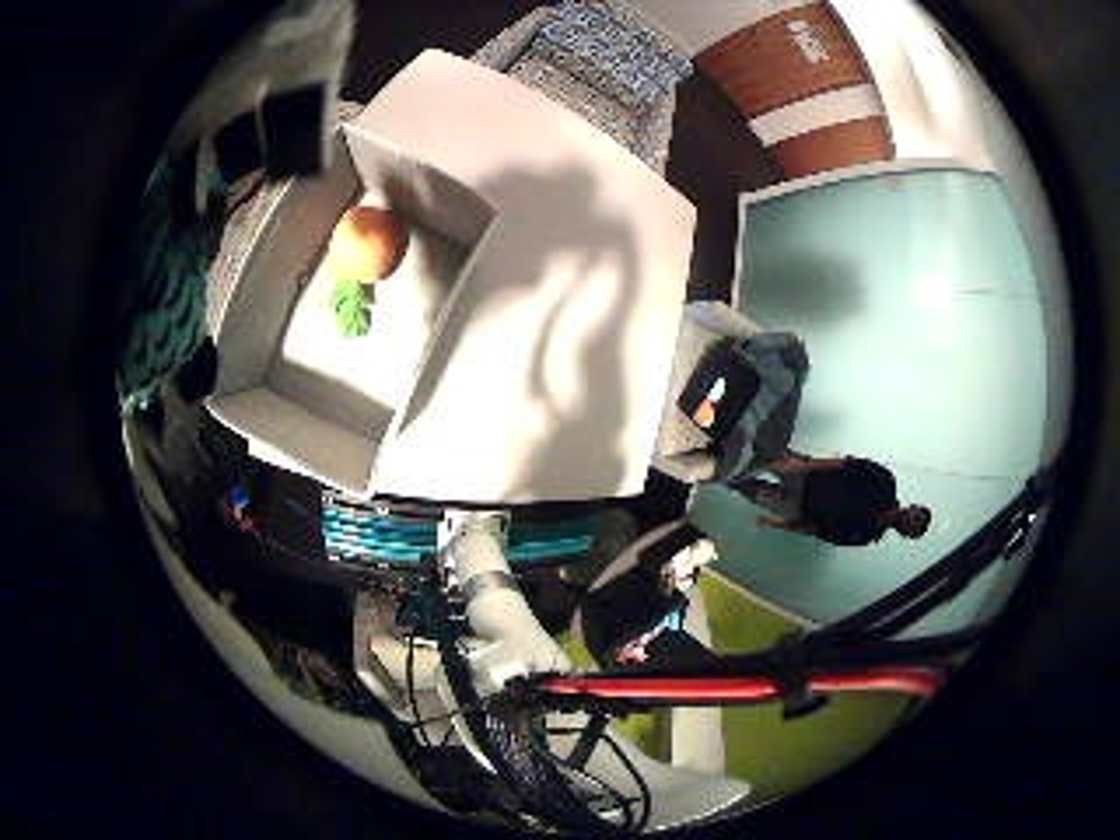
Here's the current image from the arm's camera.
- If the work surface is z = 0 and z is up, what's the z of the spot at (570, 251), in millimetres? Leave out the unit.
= 0
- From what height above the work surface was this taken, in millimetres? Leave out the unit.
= 431
